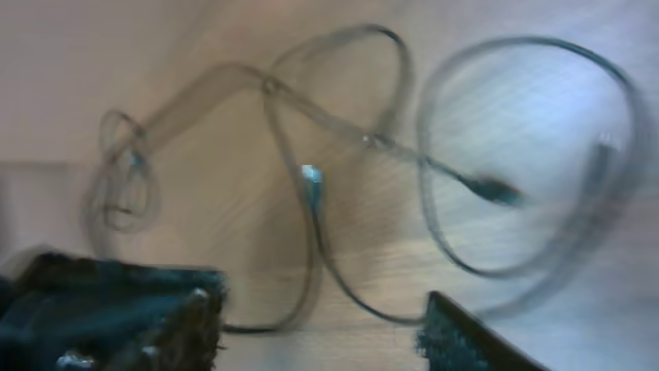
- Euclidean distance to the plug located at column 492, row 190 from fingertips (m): 0.230
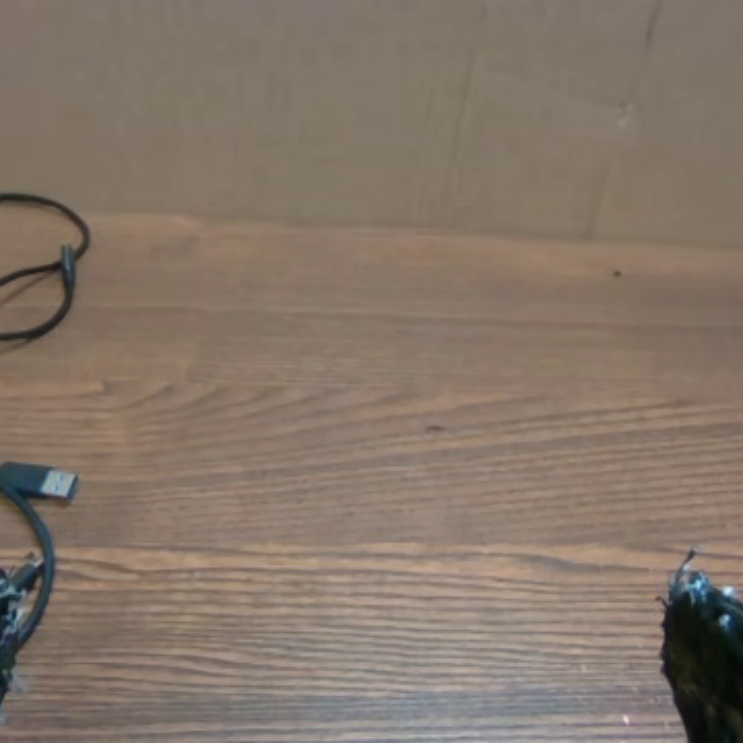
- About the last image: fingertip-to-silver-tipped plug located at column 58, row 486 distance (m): 0.263
